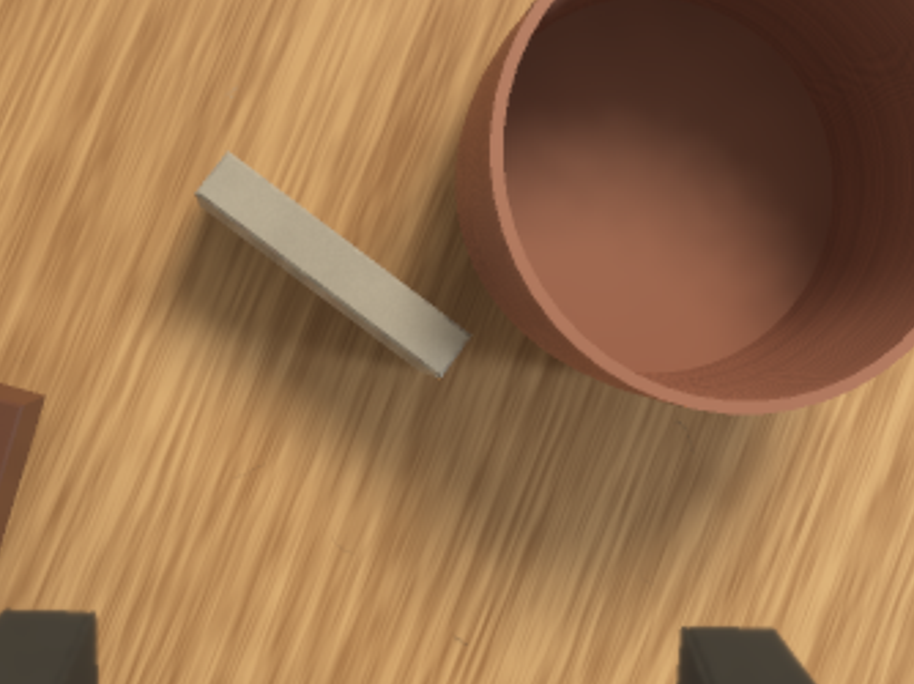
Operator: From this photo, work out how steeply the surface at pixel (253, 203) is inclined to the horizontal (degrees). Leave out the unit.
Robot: 0
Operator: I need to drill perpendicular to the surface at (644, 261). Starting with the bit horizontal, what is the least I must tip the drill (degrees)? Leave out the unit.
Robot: 90
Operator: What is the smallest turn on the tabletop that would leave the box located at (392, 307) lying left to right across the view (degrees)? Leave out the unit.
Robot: 37
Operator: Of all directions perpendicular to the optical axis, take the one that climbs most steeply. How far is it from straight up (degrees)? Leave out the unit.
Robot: 81
